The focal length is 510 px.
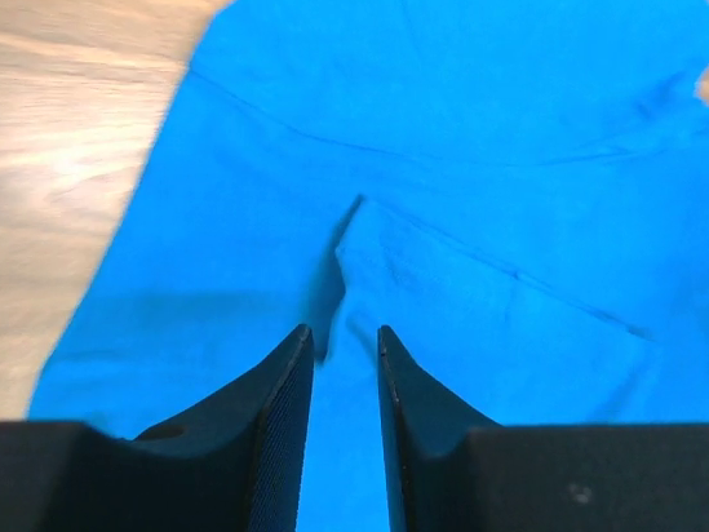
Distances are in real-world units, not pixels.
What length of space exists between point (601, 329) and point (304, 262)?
5.94 inches

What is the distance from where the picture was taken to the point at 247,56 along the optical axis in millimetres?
188

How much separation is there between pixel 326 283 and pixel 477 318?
0.071 meters

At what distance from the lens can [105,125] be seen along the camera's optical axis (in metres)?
0.181

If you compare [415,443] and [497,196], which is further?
[497,196]

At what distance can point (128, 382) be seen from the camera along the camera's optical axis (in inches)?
7.62

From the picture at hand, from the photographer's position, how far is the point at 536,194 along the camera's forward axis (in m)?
0.225

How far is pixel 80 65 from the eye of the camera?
0.577ft

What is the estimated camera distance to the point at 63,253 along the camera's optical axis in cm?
18.4

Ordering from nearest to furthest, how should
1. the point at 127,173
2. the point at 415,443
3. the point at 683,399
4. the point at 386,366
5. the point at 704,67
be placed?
the point at 415,443 → the point at 386,366 → the point at 127,173 → the point at 704,67 → the point at 683,399

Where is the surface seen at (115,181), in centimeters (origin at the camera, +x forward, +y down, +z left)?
(18.5, -3.1, 8.7)

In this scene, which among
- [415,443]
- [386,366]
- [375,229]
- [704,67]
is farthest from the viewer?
[704,67]

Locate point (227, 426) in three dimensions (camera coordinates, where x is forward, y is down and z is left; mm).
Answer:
(76, 24, 19)

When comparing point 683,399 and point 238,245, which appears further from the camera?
point 683,399

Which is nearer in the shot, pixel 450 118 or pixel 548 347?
pixel 450 118

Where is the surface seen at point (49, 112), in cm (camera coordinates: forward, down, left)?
(17.6, -5.3, 10.6)

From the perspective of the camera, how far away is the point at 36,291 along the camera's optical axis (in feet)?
0.605

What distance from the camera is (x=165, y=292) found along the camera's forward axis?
0.194 meters

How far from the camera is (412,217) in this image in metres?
0.213

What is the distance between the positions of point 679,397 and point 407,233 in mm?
183

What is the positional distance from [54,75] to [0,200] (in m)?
0.047

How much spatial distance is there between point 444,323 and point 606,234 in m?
0.091

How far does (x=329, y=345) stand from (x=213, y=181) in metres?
0.081
